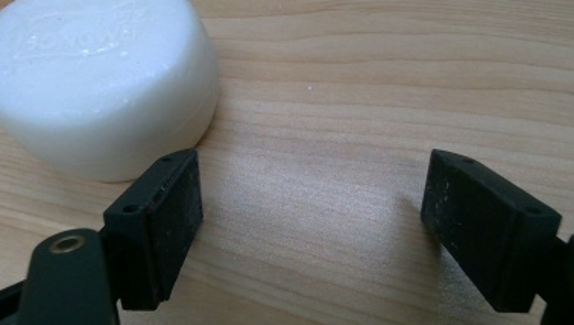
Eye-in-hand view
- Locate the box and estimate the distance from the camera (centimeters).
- I can't tell, because I don't see any box.
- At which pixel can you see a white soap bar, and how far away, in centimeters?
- column 96, row 72, 8 cm
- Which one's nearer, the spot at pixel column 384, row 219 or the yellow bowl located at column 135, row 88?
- I can't answer that: there isn't a yellow bowl in the photo.
